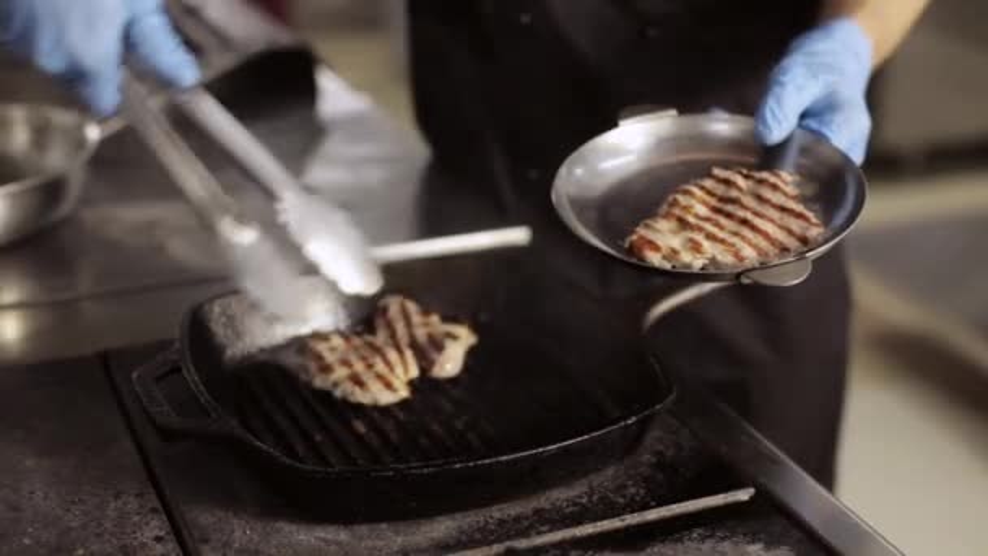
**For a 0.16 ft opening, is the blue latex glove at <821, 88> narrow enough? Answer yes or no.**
No

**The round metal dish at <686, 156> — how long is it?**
0.7 ft.

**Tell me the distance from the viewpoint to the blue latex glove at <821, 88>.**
Maybe 4.6 ft.

